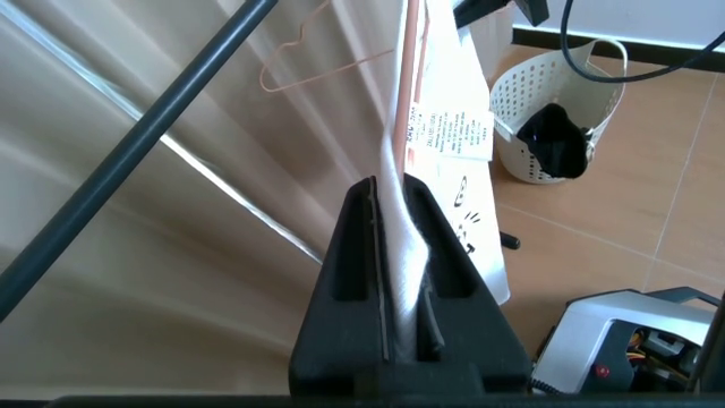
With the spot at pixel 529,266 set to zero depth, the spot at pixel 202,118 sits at -0.71 m.
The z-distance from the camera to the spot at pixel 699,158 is 1.24 m.
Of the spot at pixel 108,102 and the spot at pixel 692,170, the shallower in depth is the spot at pixel 108,102.
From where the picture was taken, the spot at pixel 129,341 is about 0.58 m away.
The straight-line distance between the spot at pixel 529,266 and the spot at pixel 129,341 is 1.18 m.
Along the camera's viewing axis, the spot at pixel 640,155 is 1.30 m out.
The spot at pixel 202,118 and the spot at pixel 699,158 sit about 1.58 m from each other.
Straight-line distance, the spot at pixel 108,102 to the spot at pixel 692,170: 1.65 m.
